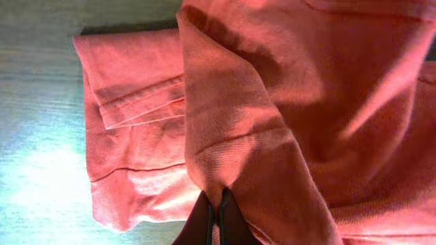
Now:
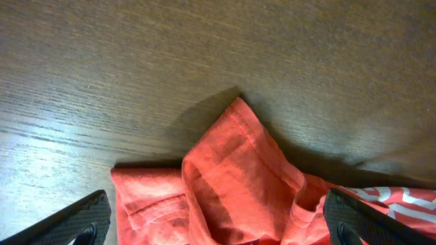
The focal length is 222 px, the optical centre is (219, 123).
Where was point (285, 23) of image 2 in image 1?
out of view
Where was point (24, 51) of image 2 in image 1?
out of view
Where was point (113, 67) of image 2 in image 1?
out of view
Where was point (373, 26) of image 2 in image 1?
out of view
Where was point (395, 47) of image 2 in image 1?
out of view
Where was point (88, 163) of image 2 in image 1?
[45, 107]
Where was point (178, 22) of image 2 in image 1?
out of view
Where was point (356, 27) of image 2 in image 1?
out of view
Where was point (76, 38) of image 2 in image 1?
out of view
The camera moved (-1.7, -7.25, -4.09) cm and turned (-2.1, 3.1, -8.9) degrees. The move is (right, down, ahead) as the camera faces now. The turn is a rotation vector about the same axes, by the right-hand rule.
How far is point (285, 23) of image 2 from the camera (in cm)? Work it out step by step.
In image 1: out of view, so can't triangulate
Estimated depth ≈ 14.9 cm
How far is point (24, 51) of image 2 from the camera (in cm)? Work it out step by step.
In image 1: out of view, so can't triangulate
Estimated depth ≈ 14.9 cm
